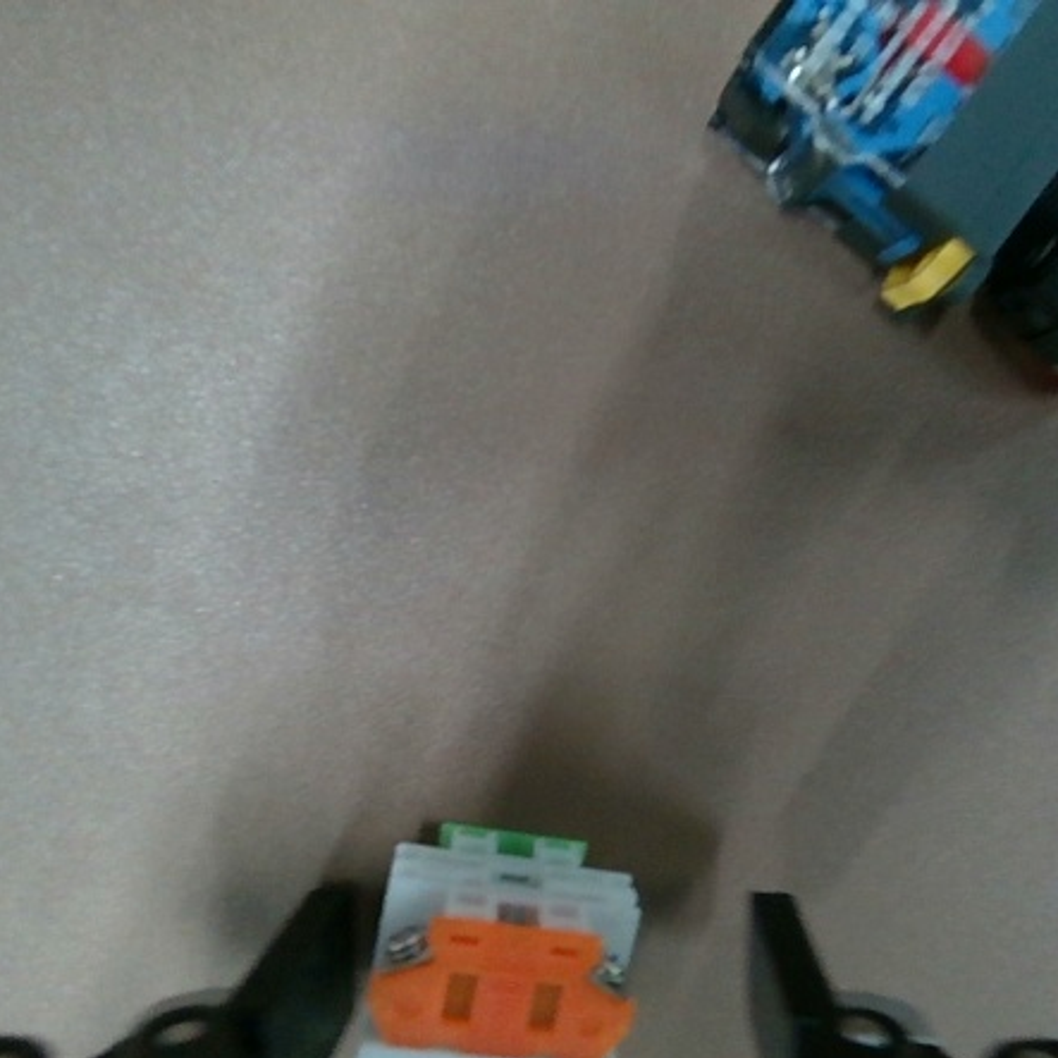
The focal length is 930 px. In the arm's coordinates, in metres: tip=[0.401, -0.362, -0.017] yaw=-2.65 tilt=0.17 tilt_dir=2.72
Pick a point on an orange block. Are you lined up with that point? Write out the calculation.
Orange block: pixel (497, 989)
Going straight down, the gripper lands at: (551, 933)
Gap right in the picture ≈ -0.009 m
Gap up in the picture ≈ 0.014 m (measured parallel to the ground, though from here the point appears below the landing spot)
Picture right, in the arm's axes = (cos(yaw), sin(yaw)) = (cos(-2.65), sin(-2.65)) = (-0.882, -0.472)
Picture up, in the arm's axes = (-sin(yaw), cos(yaw)) = (0.472, -0.882)
Move = gap right * picture right + gap up * picture up = -0.009 * (-0.882, -0.472) + 0.014 * (0.472, -0.882) = (0.015, -0.008) m
Target = tip + move = (0.401, -0.362) + (0.015, -0.008) = (0.416, -0.370) m
Distance to move = sqrt(0.015^2 + (-0.008)^2) = 0.017 m
Lined up (within 0.02 m)? 0.017 < 0.02, so yes
